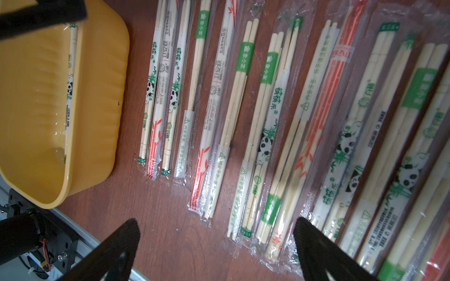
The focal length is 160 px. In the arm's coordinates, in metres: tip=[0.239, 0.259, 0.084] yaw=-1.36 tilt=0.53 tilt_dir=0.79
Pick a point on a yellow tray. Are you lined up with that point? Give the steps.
Yellow tray: at (35, 171)
Spot straight below the gripper: (240, 190)
Offset right in the picture ≈ -0.291 m
Offset up in the picture ≈ 0.003 m
Picture right, in the arm's axes = (cos(yaw), sin(yaw)) = (cos(-1.36), sin(-1.36)) = (0.209, -0.978)
Picture up, in the arm's axes = (-sin(yaw), cos(yaw)) = (0.978, 0.209)
Move = offset right × picture right + offset up × picture up = -0.291 × (0.209, -0.978) + 0.003 × (0.978, 0.209) = (-0.058, 0.285) m
Goal = tip + move = (0.239, 0.259) + (-0.058, 0.285) = (0.181, 0.544) m
Distance to move = √((-0.058)² + 0.285²) = 0.291 m
Lined up (within 0.02 m)? 0.291 ≥ 0.02, so no
